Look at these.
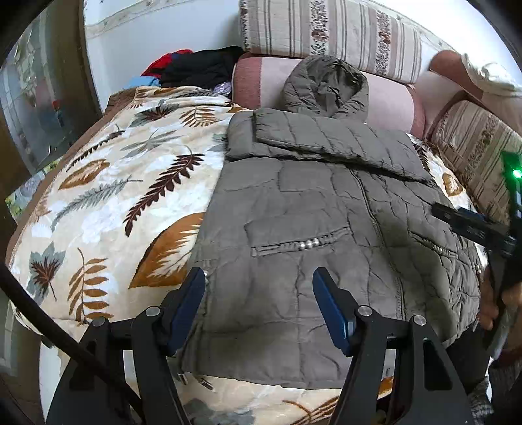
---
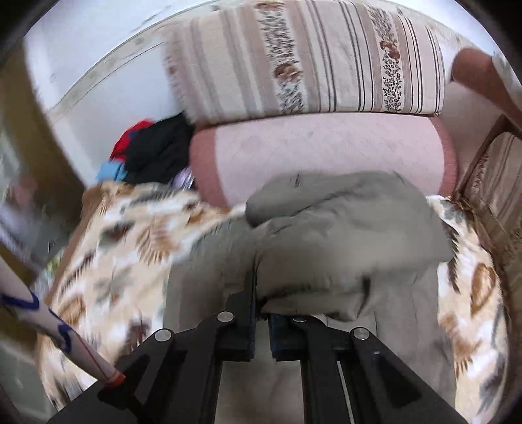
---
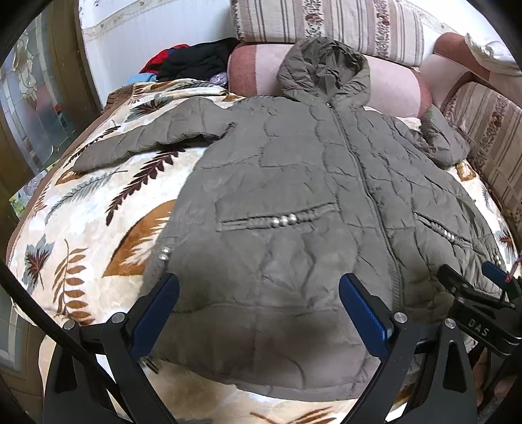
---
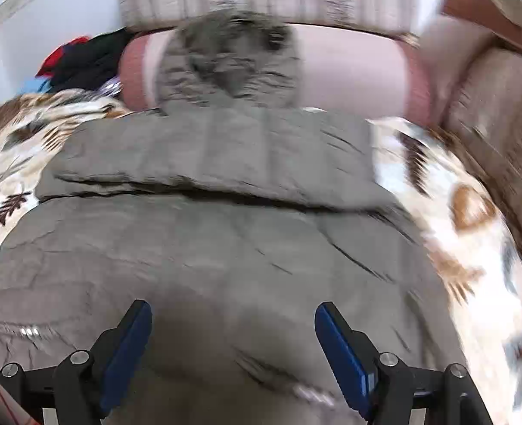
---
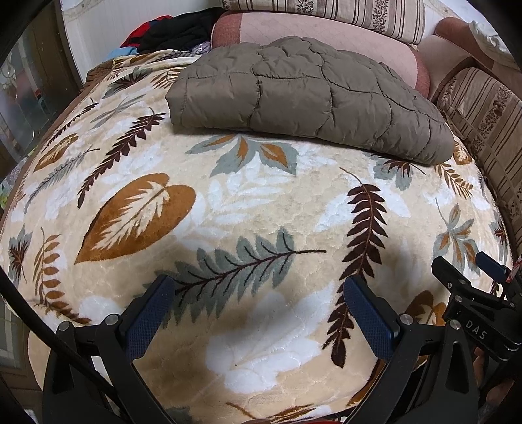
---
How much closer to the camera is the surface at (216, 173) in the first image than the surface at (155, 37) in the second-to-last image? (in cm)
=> 14.7
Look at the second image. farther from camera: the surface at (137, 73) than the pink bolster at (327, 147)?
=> Yes.
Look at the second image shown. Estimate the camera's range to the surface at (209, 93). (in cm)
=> 38.5
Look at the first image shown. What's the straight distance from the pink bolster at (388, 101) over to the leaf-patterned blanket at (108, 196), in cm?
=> 91.9
